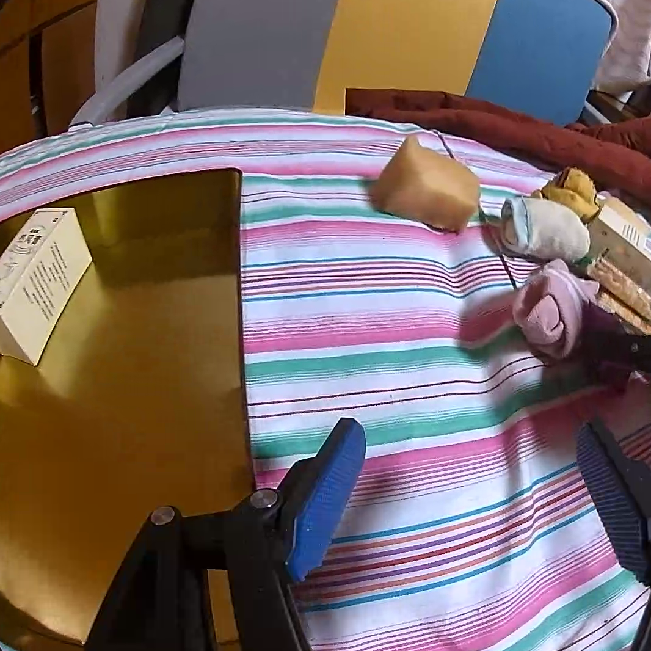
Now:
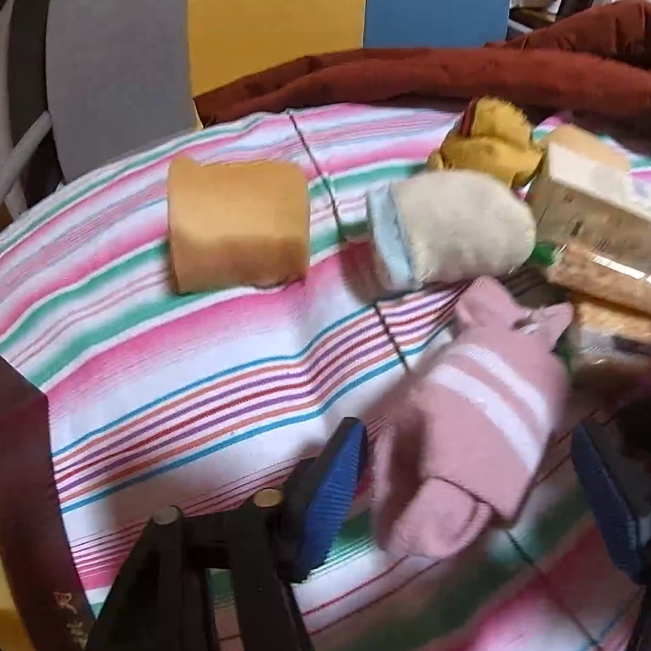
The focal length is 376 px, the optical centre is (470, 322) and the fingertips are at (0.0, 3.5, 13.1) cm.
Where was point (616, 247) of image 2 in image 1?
[628, 272]
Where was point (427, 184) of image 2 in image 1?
[544, 204]
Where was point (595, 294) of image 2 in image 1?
[610, 290]
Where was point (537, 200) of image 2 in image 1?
[591, 229]
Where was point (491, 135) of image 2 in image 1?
[574, 190]
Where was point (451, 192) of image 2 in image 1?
[555, 212]
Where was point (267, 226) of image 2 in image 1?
[459, 195]
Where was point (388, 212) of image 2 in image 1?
[522, 211]
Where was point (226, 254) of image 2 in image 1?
[432, 200]
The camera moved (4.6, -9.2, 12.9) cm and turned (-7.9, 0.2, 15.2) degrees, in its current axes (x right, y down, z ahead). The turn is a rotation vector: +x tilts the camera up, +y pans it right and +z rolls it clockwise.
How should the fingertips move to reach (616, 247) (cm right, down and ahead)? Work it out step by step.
In image 1: (628, 272)
Lens distortion: too large to triangulate
Depth ≈ 20.6 cm
Right of the camera ≈ 8.6 cm
Down from the camera ≈ -4.4 cm
Offset = (right, down, depth) - fingertips = (8.6, -4.4, 20.6) - (0.0, 3.5, 13.1) = (8.6, -7.9, 7.5) cm
If I closed now, would that point be between the fingertips? no
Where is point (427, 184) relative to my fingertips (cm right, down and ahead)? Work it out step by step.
In image 1: (544, 204)
Lens distortion: too large to triangulate
Depth ≈ 16.1 cm
Right of the camera ≈ -1.9 cm
Down from the camera ≈ -6.2 cm
Offset = (right, down, depth) - fingertips = (-1.9, -6.2, 16.1) - (0.0, 3.5, 13.1) = (-1.9, -9.7, 3.0) cm
If I closed now, would that point be between the fingertips? no
